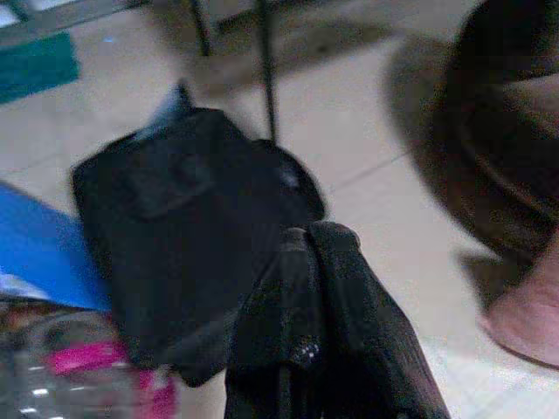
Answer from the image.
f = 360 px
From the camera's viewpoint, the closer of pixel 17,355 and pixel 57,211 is pixel 17,355.
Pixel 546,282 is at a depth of 56.0 centimeters.
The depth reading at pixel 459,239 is 80.3 centimeters.
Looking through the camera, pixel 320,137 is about 95.9 centimeters away.
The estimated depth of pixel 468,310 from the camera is 70.9 centimeters.
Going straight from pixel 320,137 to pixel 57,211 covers 65.9 centimeters.
